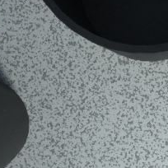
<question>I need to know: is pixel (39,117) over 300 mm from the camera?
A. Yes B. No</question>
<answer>B</answer>
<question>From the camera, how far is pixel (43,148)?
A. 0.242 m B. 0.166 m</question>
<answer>A</answer>
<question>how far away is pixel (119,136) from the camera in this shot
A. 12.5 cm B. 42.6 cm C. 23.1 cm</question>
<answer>C</answer>
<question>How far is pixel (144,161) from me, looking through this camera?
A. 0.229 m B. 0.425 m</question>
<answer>A</answer>
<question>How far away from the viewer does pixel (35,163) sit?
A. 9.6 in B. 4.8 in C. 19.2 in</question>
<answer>A</answer>
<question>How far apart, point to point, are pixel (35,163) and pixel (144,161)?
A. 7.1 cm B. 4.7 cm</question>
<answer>A</answer>
